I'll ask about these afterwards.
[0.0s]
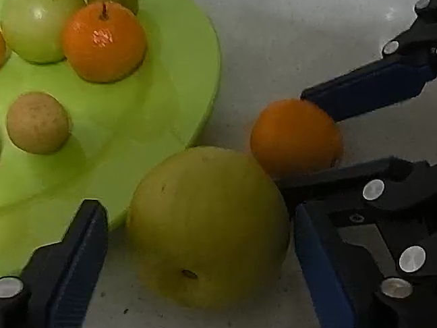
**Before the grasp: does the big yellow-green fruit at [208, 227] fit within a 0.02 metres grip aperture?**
nope

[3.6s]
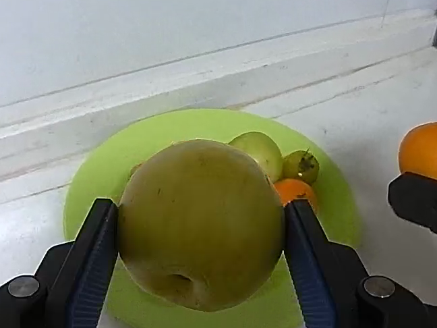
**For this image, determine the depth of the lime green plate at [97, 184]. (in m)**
0.309 metres

